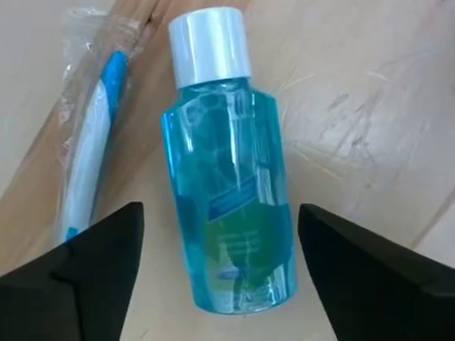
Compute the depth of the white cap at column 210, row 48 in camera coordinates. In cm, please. Around 8.9 centimetres.
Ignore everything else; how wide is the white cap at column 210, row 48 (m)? Around 0.021 metres.
